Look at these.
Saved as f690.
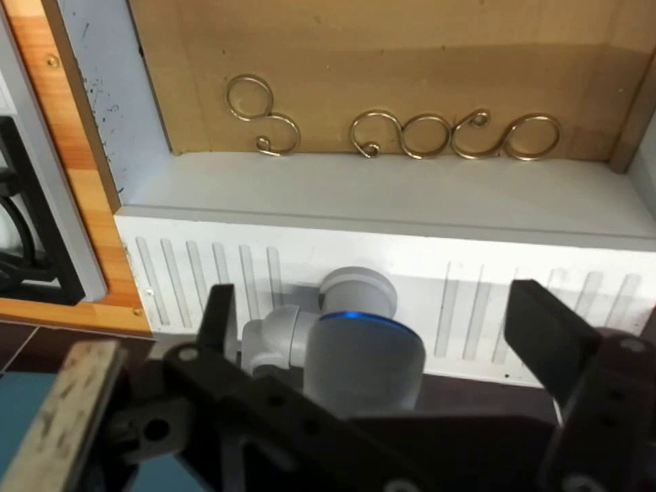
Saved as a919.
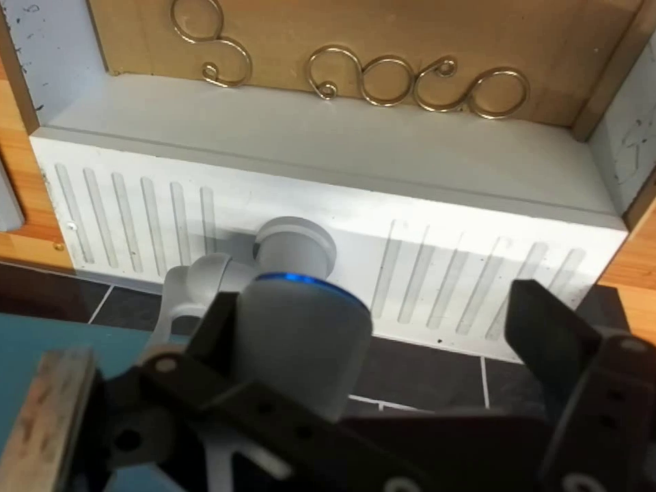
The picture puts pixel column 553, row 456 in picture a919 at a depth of 7.6 cm.
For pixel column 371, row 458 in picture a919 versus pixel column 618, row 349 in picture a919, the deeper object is pixel column 618, row 349 in picture a919.
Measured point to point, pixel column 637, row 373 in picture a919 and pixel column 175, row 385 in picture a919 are 9.6 cm apart.
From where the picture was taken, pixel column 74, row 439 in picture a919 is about 8.2 cm away.
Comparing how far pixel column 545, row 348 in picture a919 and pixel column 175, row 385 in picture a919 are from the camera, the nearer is pixel column 175, row 385 in picture a919.
